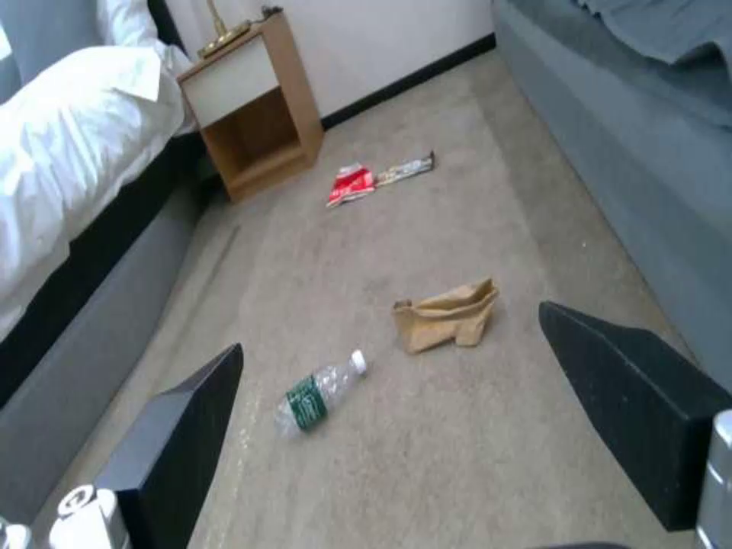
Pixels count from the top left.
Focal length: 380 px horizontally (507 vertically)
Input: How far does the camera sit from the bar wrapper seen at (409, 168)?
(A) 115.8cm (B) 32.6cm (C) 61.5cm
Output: A
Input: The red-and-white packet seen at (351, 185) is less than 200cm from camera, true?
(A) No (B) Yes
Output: B
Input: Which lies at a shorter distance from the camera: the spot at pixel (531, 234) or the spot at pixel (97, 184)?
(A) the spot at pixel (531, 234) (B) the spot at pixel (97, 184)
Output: A
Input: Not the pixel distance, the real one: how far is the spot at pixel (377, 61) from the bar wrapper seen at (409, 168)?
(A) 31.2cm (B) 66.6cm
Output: B
